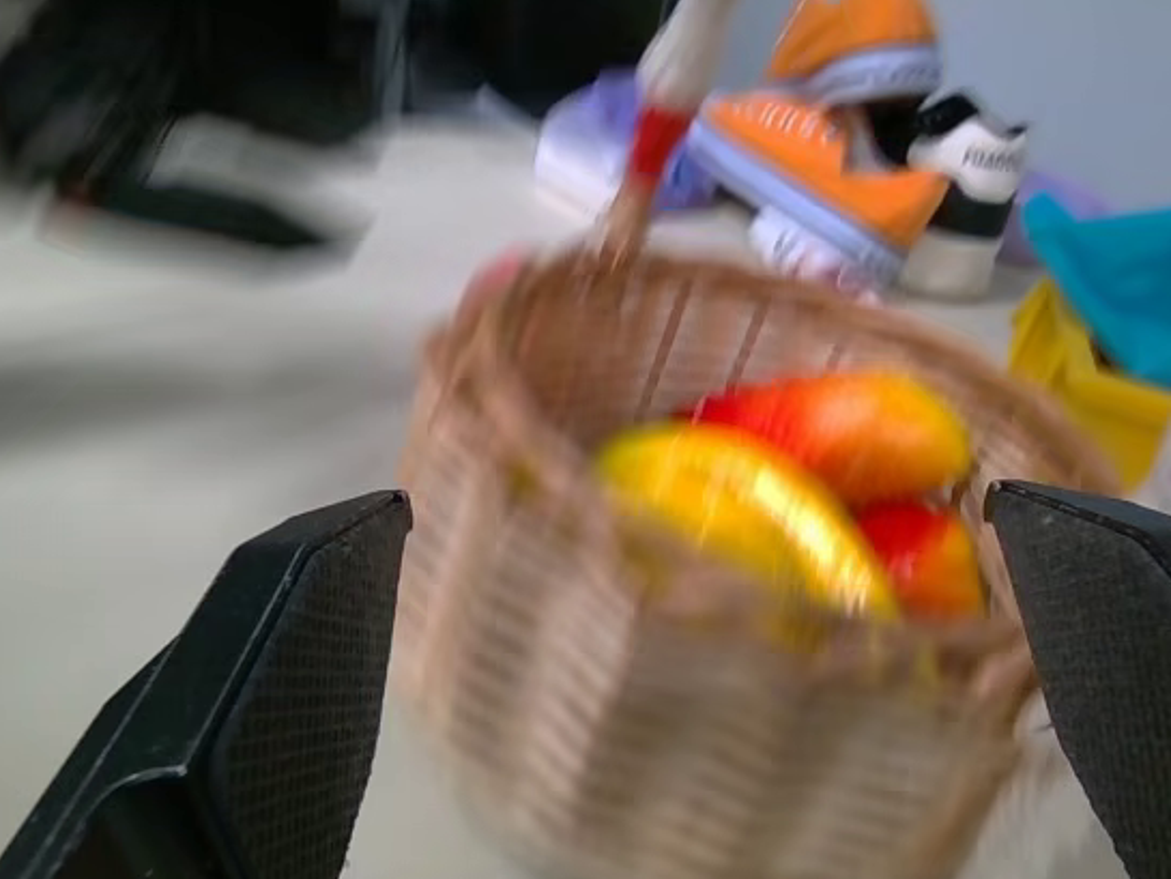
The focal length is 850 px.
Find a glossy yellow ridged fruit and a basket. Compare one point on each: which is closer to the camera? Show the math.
Glossy yellow ridged fruit: at (712, 482), depth ≈ 26.2 cm
Basket: at (1060, 364), depth ≈ 39.2 cm
Compare the depths: 26.2 < 39.2
Closer to the camera: glossy yellow ridged fruit
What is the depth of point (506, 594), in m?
0.183
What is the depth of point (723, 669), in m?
0.165
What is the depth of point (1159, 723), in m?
0.071
